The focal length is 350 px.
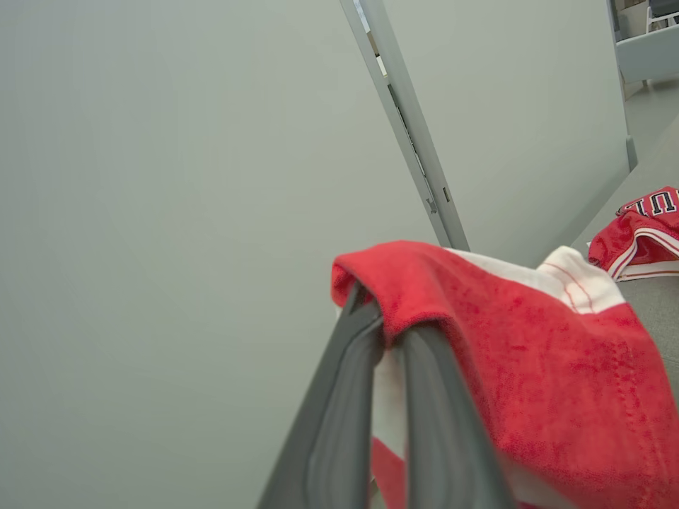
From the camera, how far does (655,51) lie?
5.835ft

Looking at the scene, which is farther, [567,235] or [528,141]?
[567,235]

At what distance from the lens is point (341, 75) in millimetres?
610

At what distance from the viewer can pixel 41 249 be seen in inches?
17.49

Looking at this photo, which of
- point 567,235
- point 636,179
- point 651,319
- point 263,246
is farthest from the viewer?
point 567,235

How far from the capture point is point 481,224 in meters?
0.810

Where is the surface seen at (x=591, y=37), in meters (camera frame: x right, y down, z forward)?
(0.762, -0.663, 0.947)

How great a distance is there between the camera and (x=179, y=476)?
0.547 m

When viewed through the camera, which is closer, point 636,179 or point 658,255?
point 658,255

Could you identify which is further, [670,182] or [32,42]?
[670,182]

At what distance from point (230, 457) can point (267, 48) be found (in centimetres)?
66.6

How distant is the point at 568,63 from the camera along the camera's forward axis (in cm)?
90.5

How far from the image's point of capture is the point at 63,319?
0.464m

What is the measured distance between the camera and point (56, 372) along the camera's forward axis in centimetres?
46.7

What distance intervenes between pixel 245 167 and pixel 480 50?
60.3cm

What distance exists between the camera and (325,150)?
613mm

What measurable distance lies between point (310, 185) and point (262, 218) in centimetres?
10.2

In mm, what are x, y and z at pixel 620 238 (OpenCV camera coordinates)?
(425, -26, 466)

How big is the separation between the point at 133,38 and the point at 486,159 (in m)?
0.704

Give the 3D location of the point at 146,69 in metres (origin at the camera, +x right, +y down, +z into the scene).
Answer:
(-0.248, -0.240, 0.468)

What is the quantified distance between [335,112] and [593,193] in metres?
0.942

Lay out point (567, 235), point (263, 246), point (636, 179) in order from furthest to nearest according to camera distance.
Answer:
1. point (567, 235)
2. point (636, 179)
3. point (263, 246)

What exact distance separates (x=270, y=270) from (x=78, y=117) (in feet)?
1.039
